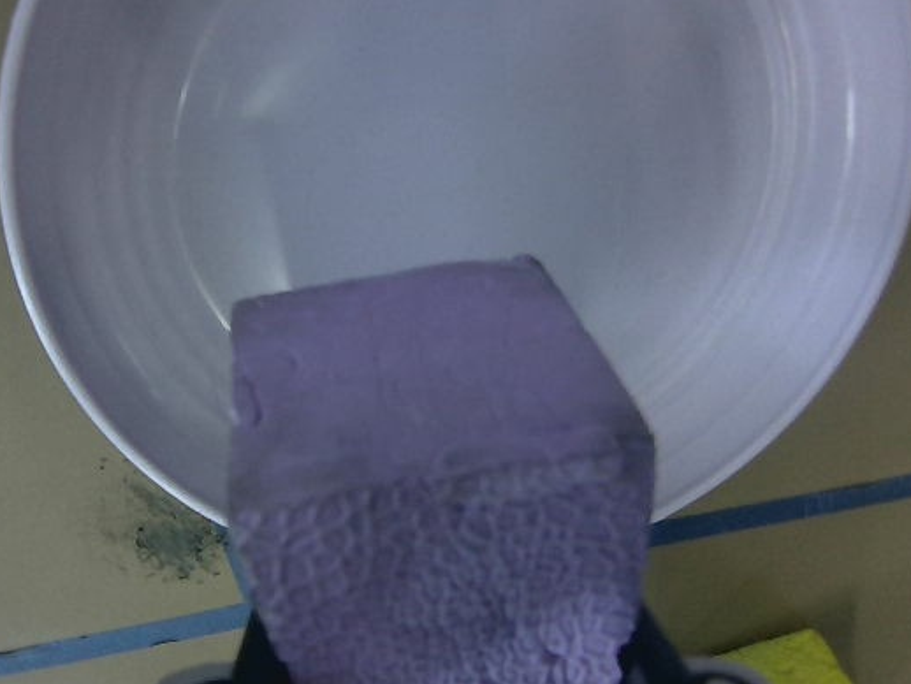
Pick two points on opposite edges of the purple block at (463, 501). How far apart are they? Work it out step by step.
Real span ≈ 5.5 cm
Edges: (229, 501), (651, 501)
Span in the image = 651 − 229 = 422 px
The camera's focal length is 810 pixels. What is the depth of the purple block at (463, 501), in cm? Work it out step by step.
Distance from the camera = focal length × real span ÷ span in the image = 810 × 5.5 ÷ 422 = 10.6 cm
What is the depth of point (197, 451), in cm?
20.5
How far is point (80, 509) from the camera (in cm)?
23.5
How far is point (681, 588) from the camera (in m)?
0.268
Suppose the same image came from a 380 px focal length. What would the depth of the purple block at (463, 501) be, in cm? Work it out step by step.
Distance from the camera = focal length × real span ÷ span in the image = 380 × 5.5 ÷ 422 = 5.0 cm
